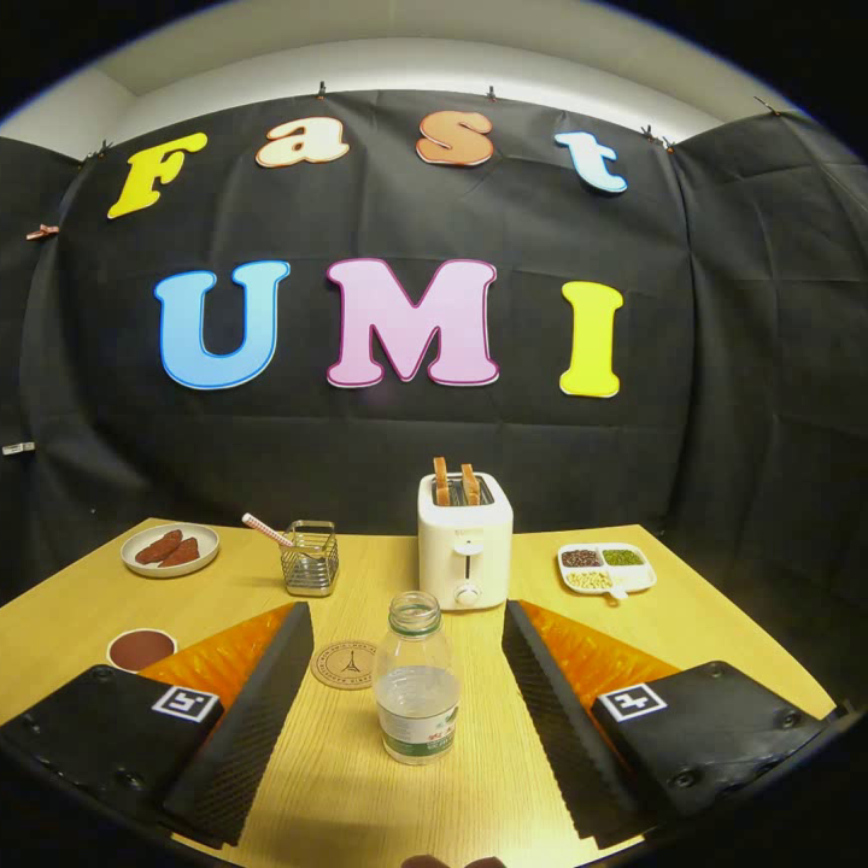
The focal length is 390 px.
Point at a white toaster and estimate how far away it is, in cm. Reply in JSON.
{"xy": [462, 532], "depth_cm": 45.9}
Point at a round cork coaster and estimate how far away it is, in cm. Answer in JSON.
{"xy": [344, 661], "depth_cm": 37.1}
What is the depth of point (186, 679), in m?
0.08
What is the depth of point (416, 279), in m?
0.71
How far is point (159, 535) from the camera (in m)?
0.65
